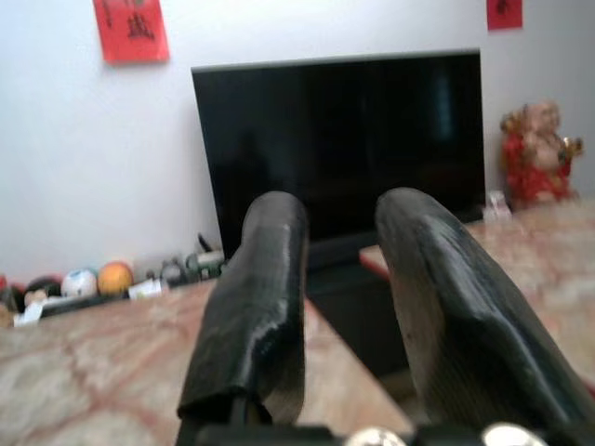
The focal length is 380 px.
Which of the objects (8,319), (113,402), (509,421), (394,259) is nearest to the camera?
(509,421)

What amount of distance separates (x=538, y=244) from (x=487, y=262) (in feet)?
2.732

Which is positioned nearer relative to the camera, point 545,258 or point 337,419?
point 337,419

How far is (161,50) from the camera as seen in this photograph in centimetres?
124.7

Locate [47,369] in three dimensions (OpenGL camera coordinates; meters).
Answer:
(-0.352, -0.221, -0.525)

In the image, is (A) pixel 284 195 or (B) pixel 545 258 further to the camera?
(B) pixel 545 258

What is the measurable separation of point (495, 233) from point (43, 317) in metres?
1.169

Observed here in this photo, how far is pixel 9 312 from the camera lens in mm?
1083

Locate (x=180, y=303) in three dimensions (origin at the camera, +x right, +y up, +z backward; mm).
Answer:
(-217, -167, -698)

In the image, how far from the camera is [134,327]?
0.619 meters

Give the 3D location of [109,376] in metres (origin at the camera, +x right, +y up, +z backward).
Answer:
(-0.244, -0.213, -0.484)

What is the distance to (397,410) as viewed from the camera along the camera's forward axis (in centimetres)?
35.7

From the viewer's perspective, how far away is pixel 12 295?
43.32 inches

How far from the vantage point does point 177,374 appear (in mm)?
466

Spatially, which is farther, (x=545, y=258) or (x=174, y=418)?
(x=545, y=258)

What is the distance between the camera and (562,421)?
0.057 m

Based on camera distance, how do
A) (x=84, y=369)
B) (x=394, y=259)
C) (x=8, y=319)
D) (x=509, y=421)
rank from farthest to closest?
1. (x=8, y=319)
2. (x=84, y=369)
3. (x=394, y=259)
4. (x=509, y=421)

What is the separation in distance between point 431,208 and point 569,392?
0.041 meters

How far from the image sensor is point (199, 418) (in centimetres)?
6.2

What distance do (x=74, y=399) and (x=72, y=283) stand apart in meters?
0.849

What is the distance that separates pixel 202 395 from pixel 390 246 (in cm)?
5.3

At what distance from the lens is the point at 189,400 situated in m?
0.063

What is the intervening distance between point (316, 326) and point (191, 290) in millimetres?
322
